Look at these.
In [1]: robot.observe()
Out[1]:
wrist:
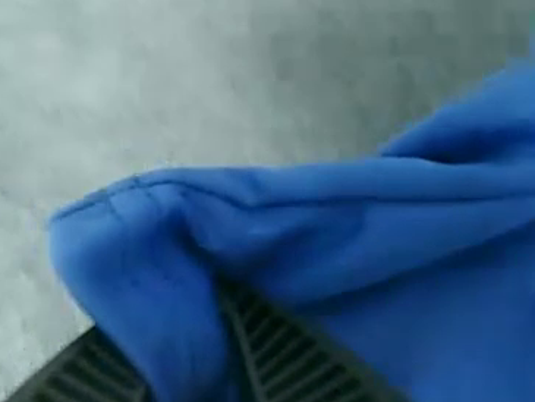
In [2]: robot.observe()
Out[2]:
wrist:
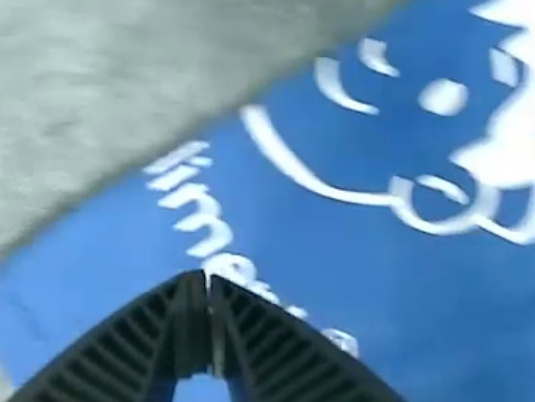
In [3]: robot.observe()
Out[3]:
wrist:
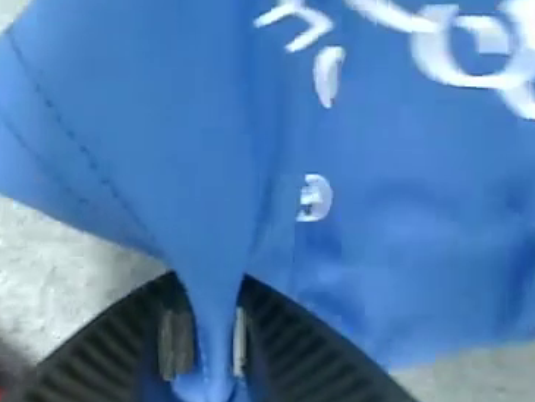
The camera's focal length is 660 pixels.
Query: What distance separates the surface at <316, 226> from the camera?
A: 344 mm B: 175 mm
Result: B
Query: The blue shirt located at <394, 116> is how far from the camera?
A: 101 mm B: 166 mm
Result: B
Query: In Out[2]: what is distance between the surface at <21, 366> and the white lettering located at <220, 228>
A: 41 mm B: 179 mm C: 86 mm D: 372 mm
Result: C
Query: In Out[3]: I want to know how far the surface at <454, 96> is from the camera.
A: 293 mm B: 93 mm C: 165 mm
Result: C
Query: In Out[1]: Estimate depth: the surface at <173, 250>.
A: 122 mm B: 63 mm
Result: A
